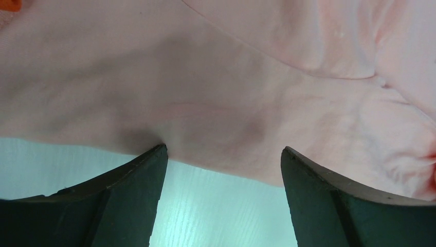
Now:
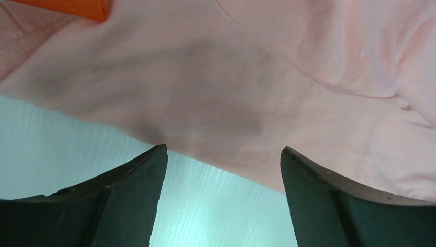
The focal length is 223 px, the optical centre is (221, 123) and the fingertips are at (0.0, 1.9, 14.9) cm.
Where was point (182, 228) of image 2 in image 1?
[174, 228]
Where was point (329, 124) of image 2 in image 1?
[314, 111]
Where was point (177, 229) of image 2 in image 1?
[169, 230]
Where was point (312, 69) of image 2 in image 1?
[290, 55]
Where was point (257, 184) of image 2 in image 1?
[248, 182]
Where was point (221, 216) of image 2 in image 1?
[213, 215]
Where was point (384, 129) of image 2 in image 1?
[367, 110]
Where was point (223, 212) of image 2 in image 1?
[217, 211]
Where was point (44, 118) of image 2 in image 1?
out of view
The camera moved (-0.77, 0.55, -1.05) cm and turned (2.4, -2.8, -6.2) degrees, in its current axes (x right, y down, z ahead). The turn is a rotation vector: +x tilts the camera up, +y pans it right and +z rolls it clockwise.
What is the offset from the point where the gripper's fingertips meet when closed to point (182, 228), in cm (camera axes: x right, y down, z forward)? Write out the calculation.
In image 1: (174, 228)
Lens distortion: small
Corrected for the turn = (174, 228) rotated by (-2.4, 2.8, 6.2) degrees = (173, 233)
Disparity in x = 173 − 182 = -9 px, too small to triangulate
Depth ≈ 18.7 cm
Right of the camera = (x − centre x) × depth ÷ focal length = (182 − 221) × 18.7 ÷ 223 = -3.3 cm
Down from the camera = (y − centre y) × depth ÷ focal length = (228 − 123) × 18.7 ÷ 223 = 8.8 cm
From the fingertips = (right, down, depth) − fingertips = (-3.3, 8.8, 18.7) − (0.0, 1.9, 14.9) = (-3.3, 6.9, 3.8) cm
Between the fingers? no
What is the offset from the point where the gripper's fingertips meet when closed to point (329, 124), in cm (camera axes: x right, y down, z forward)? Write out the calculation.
In image 1: (314, 111)
Lens distortion: small
Corrected for the turn = (314, 111) rotated by (-2.4, 2.8, 6.2) degrees = (327, 131)
Disparity in y = 131 − 124 = 7 px, too small to triangulate
Depth ≈ 19.6 cm
Right of the camera = (x − centre x) × depth ÷ focal length = (329 − 221) × 19.6 ÷ 223 = 9.5 cm
Down from the camera = (y − centre y) × depth ÷ focal length = (124 − 123) × 19.6 ÷ 223 = 0.1 cm
From the fingertips = (right, down, depth) − fingertips = (9.5, 0.1, 19.6) − (0.0, 1.9, 14.9) = (9.5, -1.8, 4.7) cm
Between the fingers? no
